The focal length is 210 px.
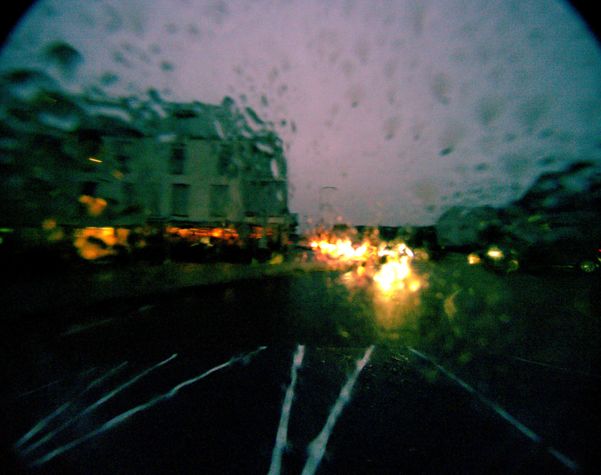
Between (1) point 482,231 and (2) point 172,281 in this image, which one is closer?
(2) point 172,281

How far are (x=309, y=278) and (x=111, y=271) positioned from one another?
10201 mm

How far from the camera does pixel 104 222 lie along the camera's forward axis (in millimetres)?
15536

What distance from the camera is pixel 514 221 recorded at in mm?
41758

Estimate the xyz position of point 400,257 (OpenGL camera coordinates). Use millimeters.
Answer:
(7636, -1343, -16390)

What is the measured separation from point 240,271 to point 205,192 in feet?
28.9

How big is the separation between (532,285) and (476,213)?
46.4 metres

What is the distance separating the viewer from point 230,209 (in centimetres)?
1601

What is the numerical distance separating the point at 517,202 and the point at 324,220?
1343 inches

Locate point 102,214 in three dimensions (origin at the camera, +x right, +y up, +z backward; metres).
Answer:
(-14.63, 1.83, -15.49)

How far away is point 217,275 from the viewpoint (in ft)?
29.7

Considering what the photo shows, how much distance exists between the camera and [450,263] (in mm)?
14860

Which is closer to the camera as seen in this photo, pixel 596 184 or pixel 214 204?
pixel 214 204

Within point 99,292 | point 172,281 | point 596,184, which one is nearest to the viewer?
point 99,292

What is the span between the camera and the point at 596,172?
3057 centimetres

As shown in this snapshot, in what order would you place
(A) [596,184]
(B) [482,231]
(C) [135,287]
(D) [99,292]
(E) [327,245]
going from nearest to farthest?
(D) [99,292]
(C) [135,287]
(A) [596,184]
(B) [482,231]
(E) [327,245]

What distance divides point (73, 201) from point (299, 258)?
17743 mm

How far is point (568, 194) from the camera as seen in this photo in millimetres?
28543

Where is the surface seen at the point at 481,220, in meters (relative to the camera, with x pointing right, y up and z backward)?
(34.58, 3.76, -40.67)

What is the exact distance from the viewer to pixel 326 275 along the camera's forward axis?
32.5 ft

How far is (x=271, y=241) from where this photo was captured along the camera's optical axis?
17431 mm

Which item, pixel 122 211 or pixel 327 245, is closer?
pixel 122 211

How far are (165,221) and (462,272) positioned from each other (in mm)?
16946
